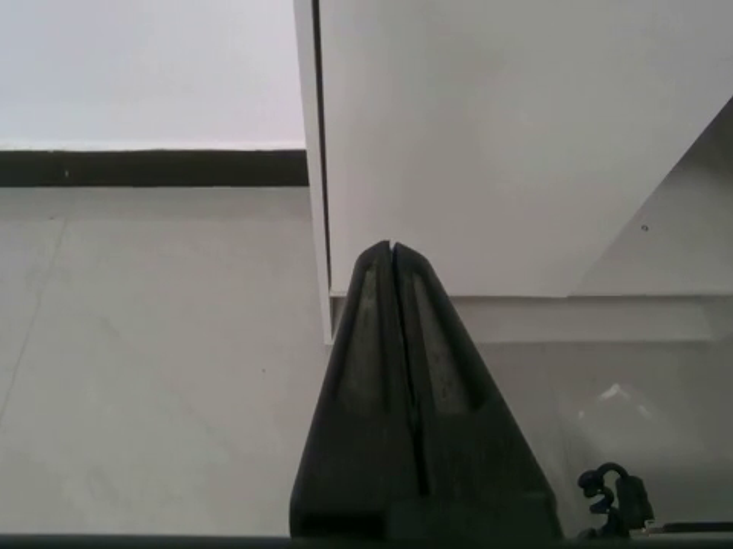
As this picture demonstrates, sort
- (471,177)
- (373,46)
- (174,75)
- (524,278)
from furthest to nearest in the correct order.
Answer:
1. (174,75)
2. (524,278)
3. (471,177)
4. (373,46)

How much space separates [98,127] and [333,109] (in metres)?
0.431

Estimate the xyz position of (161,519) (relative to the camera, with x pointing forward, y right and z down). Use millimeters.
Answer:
(459, -194, 231)

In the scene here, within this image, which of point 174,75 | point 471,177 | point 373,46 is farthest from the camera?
point 174,75

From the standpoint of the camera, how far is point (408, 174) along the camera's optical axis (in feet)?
1.051

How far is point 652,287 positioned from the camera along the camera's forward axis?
467 millimetres

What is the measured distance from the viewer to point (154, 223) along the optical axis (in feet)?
2.044

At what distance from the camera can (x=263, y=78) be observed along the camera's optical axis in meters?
0.532

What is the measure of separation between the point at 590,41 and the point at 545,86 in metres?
0.029

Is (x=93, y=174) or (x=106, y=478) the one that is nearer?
(x=106, y=478)

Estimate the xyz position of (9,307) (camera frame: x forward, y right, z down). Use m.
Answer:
(0.558, -0.412, 0.038)

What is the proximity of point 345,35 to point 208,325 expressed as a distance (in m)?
0.404

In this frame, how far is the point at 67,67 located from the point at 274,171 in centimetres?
24.6

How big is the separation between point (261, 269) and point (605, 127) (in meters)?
0.413

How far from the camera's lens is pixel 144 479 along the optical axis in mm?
476

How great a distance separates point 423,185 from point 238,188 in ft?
1.281

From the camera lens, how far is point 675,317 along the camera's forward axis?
22.78 inches

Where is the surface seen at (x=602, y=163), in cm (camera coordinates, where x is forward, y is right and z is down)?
(31.7, 14.7, -6.9)

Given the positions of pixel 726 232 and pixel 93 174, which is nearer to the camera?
pixel 726 232

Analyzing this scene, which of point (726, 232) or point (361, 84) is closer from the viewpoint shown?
point (361, 84)

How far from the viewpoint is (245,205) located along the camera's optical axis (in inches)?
25.32

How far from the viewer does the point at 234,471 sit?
485mm

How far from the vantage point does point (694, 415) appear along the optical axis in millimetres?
543
